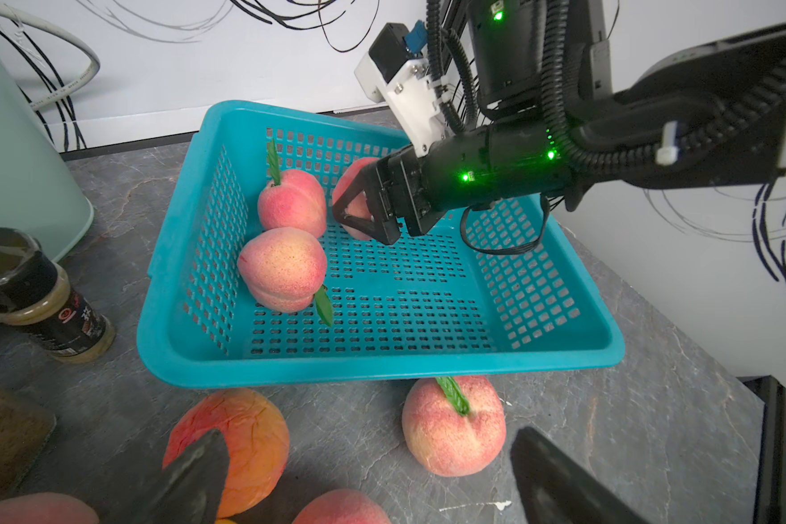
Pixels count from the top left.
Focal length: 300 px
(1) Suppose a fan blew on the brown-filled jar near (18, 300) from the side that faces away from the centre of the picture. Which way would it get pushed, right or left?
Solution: right
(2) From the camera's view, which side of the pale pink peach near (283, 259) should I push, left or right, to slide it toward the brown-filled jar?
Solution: right
